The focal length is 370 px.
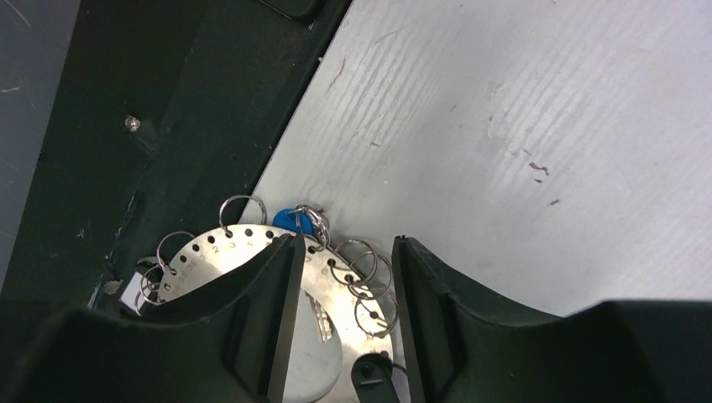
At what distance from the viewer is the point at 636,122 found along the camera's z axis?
142 mm

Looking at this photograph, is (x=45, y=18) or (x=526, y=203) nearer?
(x=526, y=203)

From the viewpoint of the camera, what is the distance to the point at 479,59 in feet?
0.500

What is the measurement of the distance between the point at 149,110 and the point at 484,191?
7.02 inches

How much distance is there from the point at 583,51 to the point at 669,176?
2.37 inches

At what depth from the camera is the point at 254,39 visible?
0.573 ft

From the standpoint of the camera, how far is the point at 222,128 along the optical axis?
18.8cm

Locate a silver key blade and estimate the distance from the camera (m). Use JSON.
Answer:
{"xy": [319, 317], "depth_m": 0.198}

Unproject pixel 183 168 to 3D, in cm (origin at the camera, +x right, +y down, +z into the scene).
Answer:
(-9.3, -1.8, 19.9)

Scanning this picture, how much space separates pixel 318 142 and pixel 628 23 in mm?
134

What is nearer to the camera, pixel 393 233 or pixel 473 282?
pixel 473 282

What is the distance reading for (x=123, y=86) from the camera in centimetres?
19.8

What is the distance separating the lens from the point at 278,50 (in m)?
0.173

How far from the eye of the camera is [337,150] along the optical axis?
0.578ft

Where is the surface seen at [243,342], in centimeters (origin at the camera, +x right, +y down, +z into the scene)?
(-2.4, 3.1, 7.9)

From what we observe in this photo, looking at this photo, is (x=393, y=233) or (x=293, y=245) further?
(x=393, y=233)

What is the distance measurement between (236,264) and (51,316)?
0.542 feet

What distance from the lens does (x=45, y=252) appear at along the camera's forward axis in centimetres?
23.9
